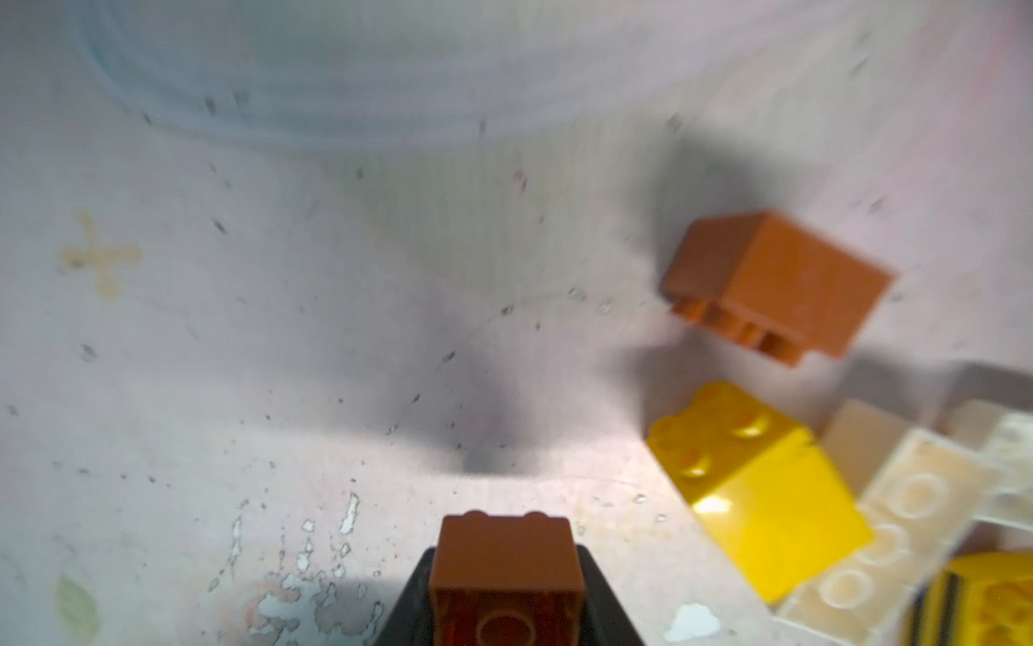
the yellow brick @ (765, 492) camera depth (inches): 3
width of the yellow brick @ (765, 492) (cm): 3
